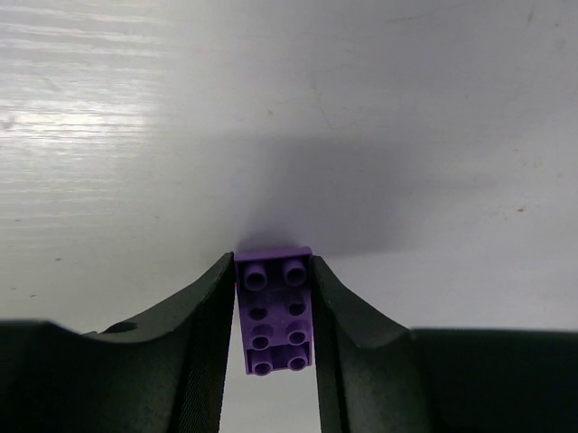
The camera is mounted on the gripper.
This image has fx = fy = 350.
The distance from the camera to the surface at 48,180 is 0.125 metres.
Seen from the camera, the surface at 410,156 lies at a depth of 0.138 metres.
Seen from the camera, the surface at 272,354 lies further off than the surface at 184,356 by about 0.080 metres.
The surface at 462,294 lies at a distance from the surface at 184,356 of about 0.156 metres.
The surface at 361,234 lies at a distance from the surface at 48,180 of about 0.123 metres.
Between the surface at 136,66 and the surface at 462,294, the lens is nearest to the surface at 136,66.
